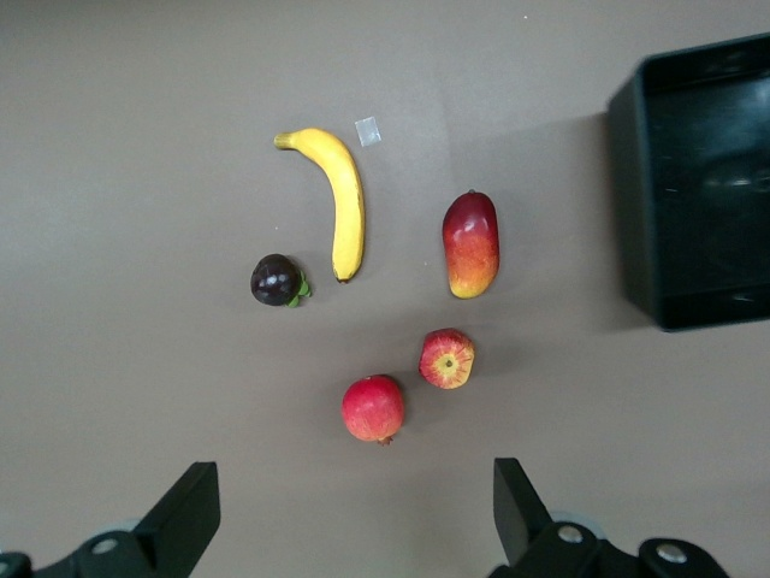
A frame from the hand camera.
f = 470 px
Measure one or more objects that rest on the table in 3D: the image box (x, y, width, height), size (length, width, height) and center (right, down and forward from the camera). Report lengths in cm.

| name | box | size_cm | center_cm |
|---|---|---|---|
| yellow banana | [273, 128, 92, 155] | [18.5, 7.6, 3.4] | [-5.8, -10.6, 55.3] |
| red pomegranate | [342, 376, 62, 70] | [7.6, 6.9, 6.3] | [-1.3, 14.4, 58.0] |

